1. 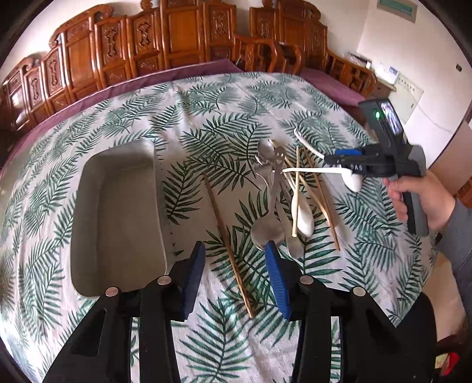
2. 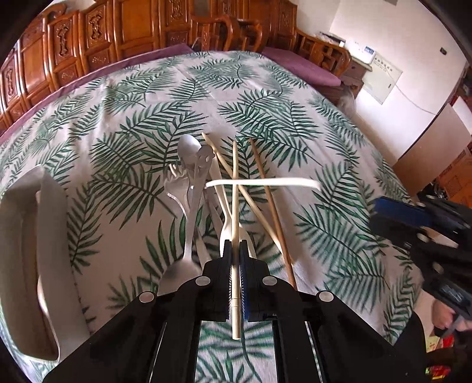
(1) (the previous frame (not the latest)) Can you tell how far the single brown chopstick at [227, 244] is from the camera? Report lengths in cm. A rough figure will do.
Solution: 22 cm
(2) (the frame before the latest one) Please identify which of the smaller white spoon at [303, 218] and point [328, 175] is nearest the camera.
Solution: The smaller white spoon at [303, 218]
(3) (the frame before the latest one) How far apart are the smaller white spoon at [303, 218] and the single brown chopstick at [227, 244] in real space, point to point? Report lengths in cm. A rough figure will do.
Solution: 10 cm
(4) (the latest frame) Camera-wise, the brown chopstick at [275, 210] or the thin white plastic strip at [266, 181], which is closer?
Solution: The thin white plastic strip
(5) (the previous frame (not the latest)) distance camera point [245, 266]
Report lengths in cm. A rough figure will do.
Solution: 20 cm
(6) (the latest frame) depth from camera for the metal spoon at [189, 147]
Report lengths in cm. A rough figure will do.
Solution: 20 cm
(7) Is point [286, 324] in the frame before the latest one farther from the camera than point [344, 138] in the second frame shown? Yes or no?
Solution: No
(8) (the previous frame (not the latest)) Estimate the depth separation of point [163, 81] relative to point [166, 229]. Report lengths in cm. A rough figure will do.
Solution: 53 cm
